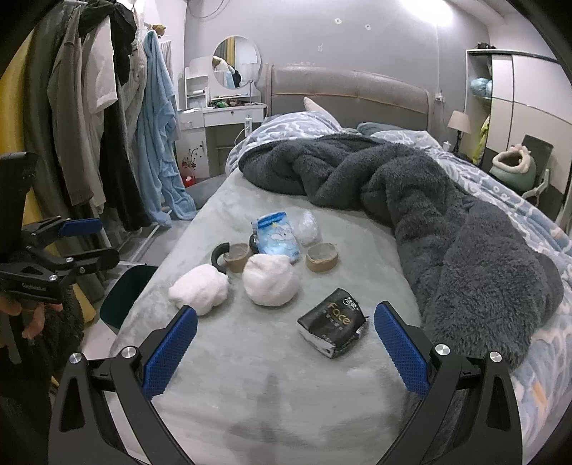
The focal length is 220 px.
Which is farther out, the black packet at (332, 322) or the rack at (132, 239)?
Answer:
The rack.
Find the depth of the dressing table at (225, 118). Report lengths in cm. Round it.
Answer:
About 147 cm.
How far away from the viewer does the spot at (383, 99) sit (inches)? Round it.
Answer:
About 58 in.
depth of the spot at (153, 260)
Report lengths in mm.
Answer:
About 982 mm.
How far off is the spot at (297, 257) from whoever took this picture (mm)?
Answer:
About 323 mm.
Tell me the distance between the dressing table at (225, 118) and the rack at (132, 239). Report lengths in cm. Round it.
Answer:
About 111 cm.
